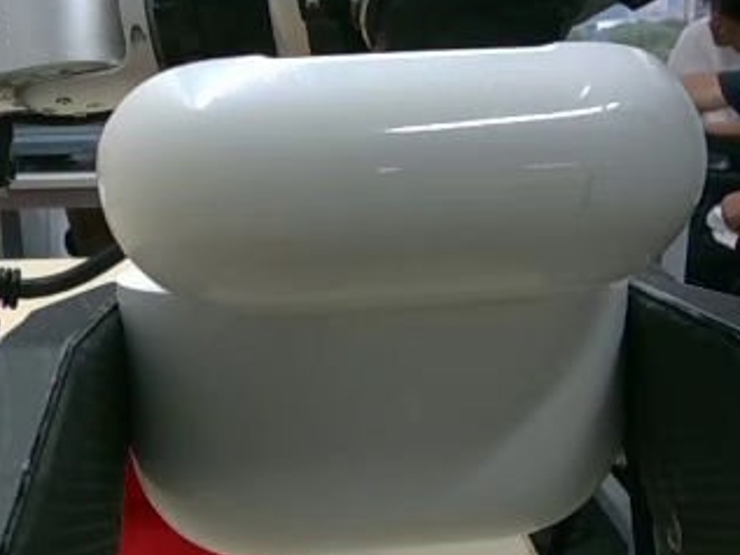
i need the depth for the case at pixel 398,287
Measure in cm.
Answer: approximately 8.1 cm
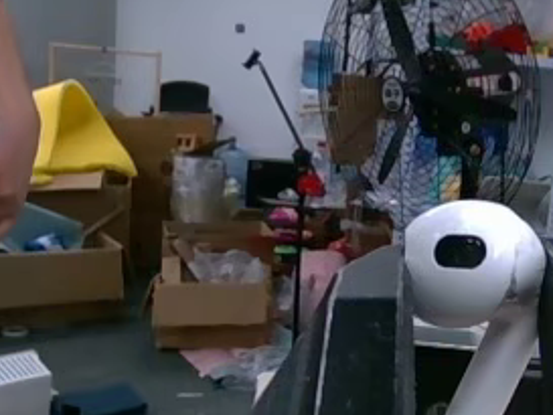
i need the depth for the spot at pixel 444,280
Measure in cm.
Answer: approximately 9.6 cm
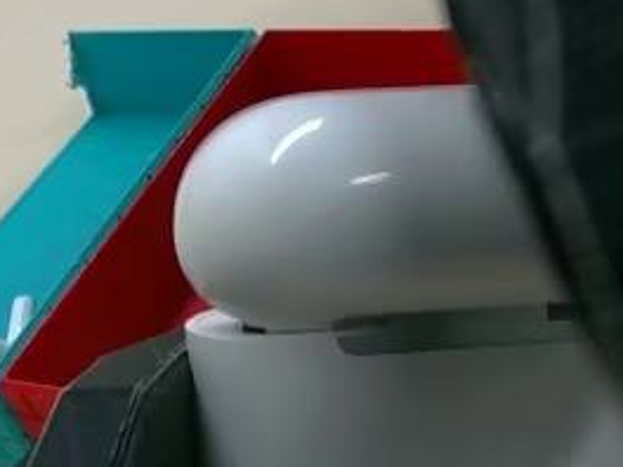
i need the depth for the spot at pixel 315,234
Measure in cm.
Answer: approximately 7.2 cm
